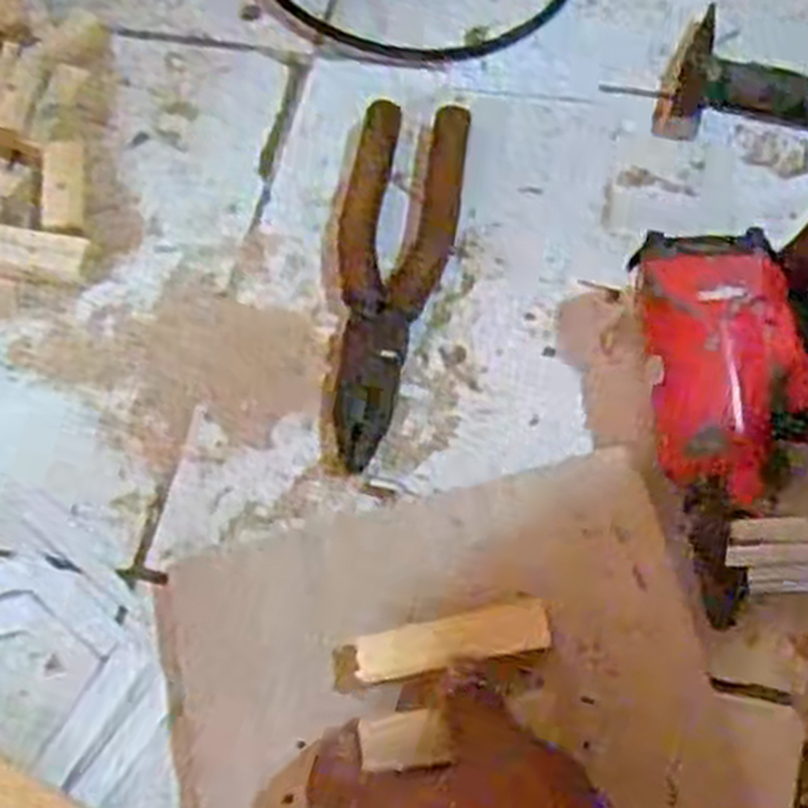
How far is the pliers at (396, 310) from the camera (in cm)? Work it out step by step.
Edges: (399, 107), (340, 471)
Physical size across the view: about 18.0 cm
Apparent size = sqrt((399 - 340)^2 + (471 - 107)^2) = 369 px
Focal length: about 1130 px
Distance = focal length * physical size / apparent size = 1130 * 18.0 / 369 = 55.1 cm
